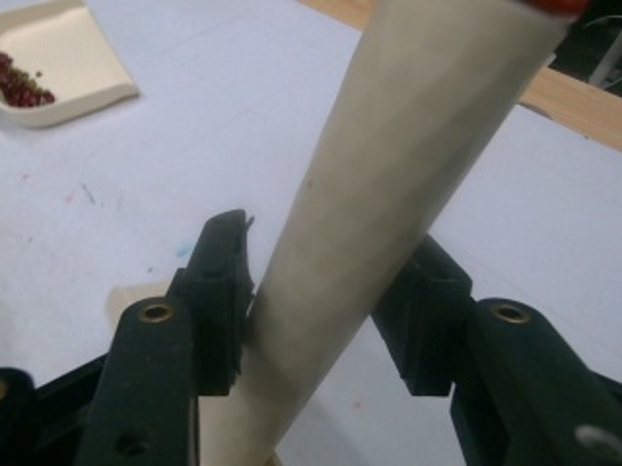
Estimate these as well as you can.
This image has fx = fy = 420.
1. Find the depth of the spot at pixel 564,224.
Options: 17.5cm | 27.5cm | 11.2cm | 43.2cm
27.5cm
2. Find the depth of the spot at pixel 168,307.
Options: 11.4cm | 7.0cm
7.0cm
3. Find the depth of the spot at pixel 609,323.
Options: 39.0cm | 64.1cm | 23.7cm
23.7cm
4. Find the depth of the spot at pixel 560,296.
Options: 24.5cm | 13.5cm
24.5cm
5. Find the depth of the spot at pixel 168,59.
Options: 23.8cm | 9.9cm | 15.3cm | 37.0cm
37.0cm
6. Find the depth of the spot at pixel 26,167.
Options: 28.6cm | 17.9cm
28.6cm
